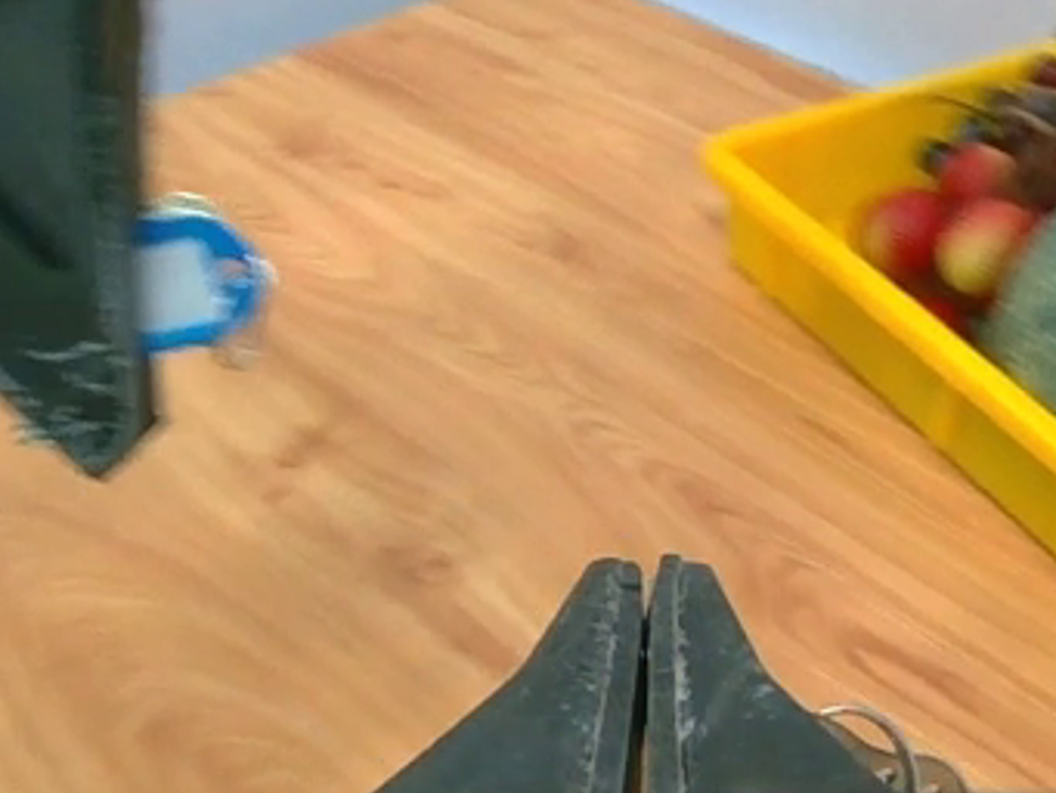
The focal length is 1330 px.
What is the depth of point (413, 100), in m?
0.790
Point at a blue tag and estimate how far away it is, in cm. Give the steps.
Position in the image: (205, 277)
Endpoints: (205, 202), (205, 345)
Span in pixels = 345 − 202 = 143 px
Actual span ≈ 2.4 cm
Depth = focal length × actual span / span in pixels = 1330 × 2.4 / 143 = 22.3 cm
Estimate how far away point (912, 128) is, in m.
0.675
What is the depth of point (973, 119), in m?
0.659
